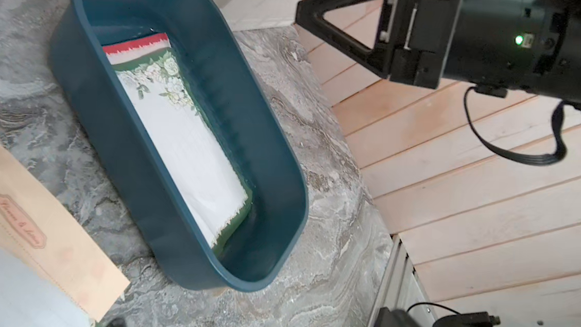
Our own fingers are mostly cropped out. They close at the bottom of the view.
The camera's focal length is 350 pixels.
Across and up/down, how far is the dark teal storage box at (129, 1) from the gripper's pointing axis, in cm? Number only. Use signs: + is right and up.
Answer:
(-11.1, 4.6)
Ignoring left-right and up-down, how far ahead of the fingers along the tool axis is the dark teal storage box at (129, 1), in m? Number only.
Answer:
0.248
